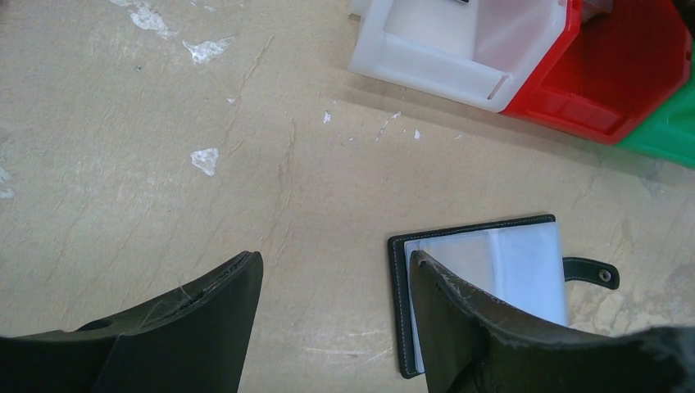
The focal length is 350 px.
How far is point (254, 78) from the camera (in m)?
0.231
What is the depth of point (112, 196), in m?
0.203
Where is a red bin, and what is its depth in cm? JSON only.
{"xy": [614, 67], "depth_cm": 29.9}
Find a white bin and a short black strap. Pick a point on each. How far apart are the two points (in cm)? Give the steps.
White bin: at (483, 37), depth ~ 27.7 cm
Short black strap: at (589, 270), depth ~ 30.2 cm
Difference in the image plane ~ 21.5 cm
Depth difference = 30.2 - 27.7 = 2.5 cm
Straight-line distance = sqrt(difference in the image plane**2 + depth difference**2) = sqrt(21.5**2 + 2.5**2) = 21.6 cm
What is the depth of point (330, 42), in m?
0.249
